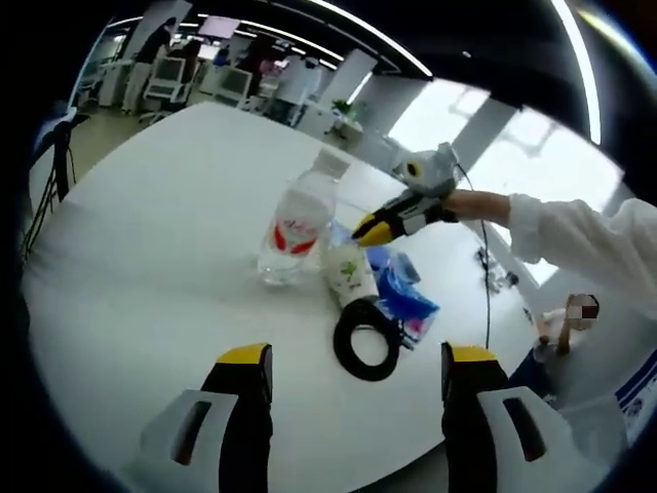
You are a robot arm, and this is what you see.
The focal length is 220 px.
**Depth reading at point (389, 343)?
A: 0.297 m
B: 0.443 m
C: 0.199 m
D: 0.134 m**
A: 0.297 m

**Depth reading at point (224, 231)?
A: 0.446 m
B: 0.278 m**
B: 0.278 m

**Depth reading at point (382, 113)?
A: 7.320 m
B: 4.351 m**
B: 4.351 m

